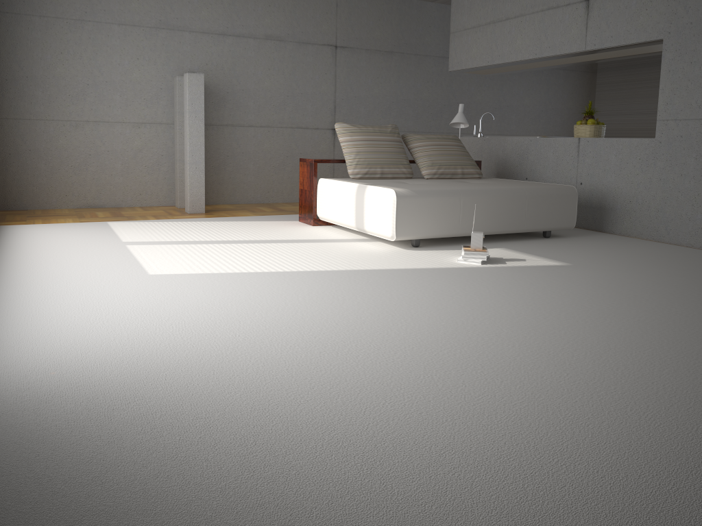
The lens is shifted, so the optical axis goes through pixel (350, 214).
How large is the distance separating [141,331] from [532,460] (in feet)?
6.13

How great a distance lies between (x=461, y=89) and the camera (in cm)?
1009

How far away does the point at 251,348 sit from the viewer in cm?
266

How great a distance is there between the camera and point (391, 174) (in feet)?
21.3

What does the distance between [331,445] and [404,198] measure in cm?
342

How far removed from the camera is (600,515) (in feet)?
4.95

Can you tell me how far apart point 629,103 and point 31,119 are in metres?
9.59

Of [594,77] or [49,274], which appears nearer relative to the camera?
[49,274]

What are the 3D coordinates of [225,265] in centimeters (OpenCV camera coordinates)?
(-91, 37, 439)

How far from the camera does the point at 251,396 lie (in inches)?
85.1

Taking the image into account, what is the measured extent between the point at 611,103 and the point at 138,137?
8371 mm

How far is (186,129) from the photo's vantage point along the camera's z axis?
725 cm

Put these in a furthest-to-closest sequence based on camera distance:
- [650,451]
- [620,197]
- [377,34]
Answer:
[377,34] → [620,197] → [650,451]

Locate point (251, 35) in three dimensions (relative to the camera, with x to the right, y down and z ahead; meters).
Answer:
(-1.37, -2.47, 8.38)

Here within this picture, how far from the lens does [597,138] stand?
21.5 ft

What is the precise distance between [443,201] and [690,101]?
100 inches

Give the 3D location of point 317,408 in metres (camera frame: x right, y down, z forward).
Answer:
(-0.12, 0.66, 2.08)

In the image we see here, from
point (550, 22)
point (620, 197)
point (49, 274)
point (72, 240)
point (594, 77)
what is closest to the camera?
point (49, 274)

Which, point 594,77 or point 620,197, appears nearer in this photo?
point 620,197

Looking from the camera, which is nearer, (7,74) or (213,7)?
(7,74)

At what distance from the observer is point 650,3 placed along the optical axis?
5.94 metres

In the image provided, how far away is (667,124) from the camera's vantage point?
5.83 meters

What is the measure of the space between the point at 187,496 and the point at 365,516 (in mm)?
460
